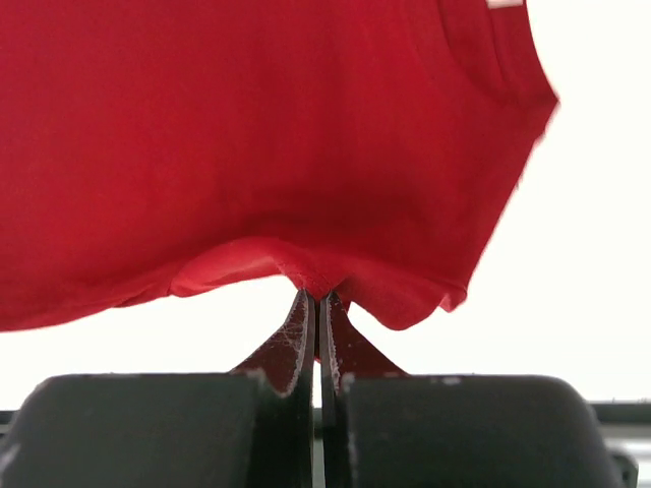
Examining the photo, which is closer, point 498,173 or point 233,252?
point 498,173

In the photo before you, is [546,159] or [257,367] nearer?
[257,367]

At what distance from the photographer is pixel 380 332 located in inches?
13.01

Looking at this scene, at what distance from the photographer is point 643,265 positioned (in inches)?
11.78

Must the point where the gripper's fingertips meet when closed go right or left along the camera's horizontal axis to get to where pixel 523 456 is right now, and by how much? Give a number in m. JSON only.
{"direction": "right", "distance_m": 0.017}

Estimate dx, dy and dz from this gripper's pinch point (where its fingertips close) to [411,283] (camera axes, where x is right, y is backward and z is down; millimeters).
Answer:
(69, -155, 8)

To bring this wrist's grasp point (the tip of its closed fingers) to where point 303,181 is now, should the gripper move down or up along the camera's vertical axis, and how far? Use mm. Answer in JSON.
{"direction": "up", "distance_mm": 69}

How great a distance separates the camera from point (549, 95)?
27.4cm

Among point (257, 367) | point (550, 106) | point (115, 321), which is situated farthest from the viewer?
point (115, 321)

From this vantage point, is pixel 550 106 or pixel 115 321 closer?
pixel 550 106

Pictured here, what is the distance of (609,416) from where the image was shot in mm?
330

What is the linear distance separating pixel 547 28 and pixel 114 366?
0.444m

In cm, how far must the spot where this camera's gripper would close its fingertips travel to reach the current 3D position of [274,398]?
10.8

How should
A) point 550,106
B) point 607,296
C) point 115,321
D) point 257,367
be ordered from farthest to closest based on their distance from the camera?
1. point 115,321
2. point 607,296
3. point 550,106
4. point 257,367

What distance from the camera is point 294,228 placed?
12.28 inches

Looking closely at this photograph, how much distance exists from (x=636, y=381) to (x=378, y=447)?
396 millimetres

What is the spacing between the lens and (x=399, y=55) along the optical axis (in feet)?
0.894

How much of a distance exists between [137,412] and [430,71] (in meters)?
0.290

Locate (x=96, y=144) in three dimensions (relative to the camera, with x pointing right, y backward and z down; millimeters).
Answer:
(-180, -312, -79)

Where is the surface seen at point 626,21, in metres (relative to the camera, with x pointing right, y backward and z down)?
(0.202, -0.263, -0.149)

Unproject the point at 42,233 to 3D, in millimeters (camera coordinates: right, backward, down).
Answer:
(-238, -332, -10)

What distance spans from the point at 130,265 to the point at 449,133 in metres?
0.273

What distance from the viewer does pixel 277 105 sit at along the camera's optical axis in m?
0.288

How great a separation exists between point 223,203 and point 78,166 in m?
0.123

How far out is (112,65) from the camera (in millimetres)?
295

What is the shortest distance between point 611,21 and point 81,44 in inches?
14.72

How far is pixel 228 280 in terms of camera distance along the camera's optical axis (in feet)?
1.073
